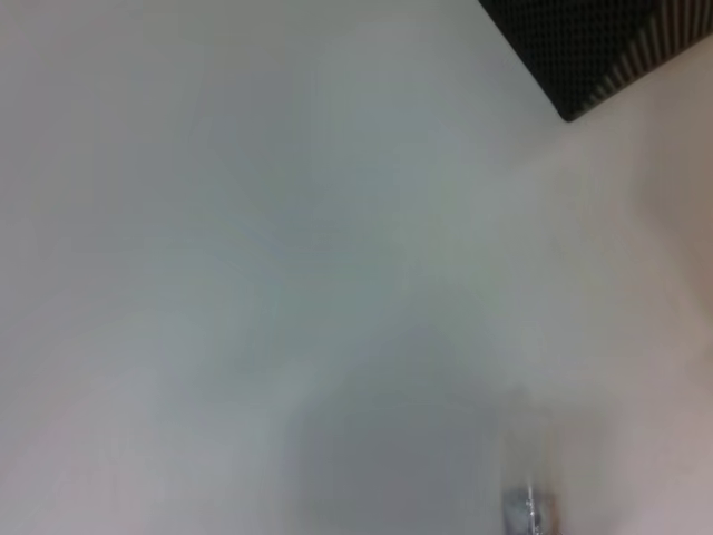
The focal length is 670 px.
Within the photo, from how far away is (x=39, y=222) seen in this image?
0.210m

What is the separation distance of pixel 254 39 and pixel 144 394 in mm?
118

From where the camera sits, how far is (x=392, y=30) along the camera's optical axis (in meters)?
0.224

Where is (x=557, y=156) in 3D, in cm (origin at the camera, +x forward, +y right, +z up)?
(21.8, 6.2, 3.6)

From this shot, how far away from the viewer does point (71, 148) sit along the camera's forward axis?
0.703 ft

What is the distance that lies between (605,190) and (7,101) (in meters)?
0.192

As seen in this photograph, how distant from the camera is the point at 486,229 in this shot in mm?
214

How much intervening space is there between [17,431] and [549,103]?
0.194m

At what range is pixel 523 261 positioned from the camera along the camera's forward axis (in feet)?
0.696

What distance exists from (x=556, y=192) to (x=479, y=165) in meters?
0.026

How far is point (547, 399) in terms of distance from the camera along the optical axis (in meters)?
0.205

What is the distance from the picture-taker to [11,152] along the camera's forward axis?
0.213m

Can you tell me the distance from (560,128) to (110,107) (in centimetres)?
14.5

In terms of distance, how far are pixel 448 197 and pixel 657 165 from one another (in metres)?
0.068

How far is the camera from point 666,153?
0.219 m

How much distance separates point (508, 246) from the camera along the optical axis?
0.213m

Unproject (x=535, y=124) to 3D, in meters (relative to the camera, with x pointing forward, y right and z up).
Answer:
(0.220, 0.056, 0.047)

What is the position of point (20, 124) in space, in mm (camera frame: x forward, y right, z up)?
(215, -108, 46)
